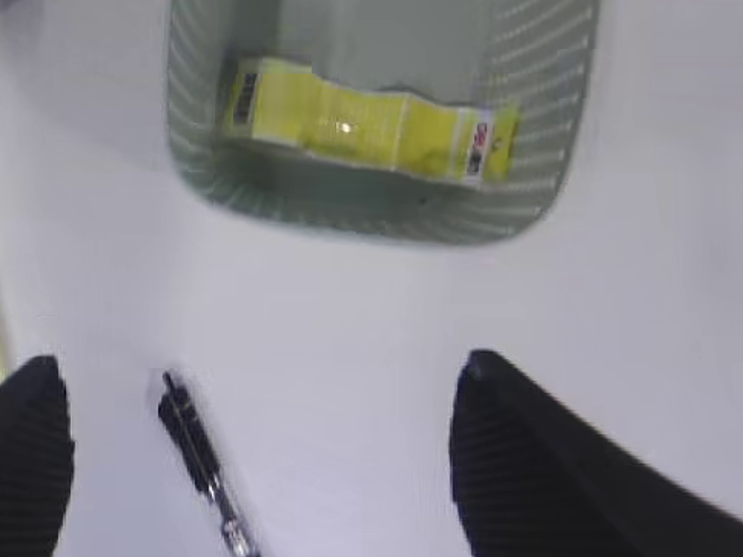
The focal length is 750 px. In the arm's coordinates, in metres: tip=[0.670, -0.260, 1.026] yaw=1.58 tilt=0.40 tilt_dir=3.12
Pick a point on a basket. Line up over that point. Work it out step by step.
Basket: at (539, 62)
Spot straight below the gripper: (242, 258)
Offset right in the image ≈ 0.144 m
Offset up in the image ≈ 0.094 m
Image right, in the arm's axes = (cos(yaw), sin(yaw)) = (cos(1.58), sin(1.58)) = (-0.009, 1.000)
Image up, in the arm's axes = (-sin(yaw), cos(yaw)) = (-1.000, -0.009)
Move = offset right · image right + offset up · image up = 0.144 · (-0.009, 1.000) + 0.094 · (-1.000, -0.009) = (-0.095, 0.143) m
Goal = tip + move = (0.670, -0.260) + (-0.095, 0.143) = (0.575, -0.117) m
Length of the move = √((-0.095)² + 0.143²) = 0.172 m
Lined up to begin with (within 0.02 m)? 0.172 ≥ 0.02, so no
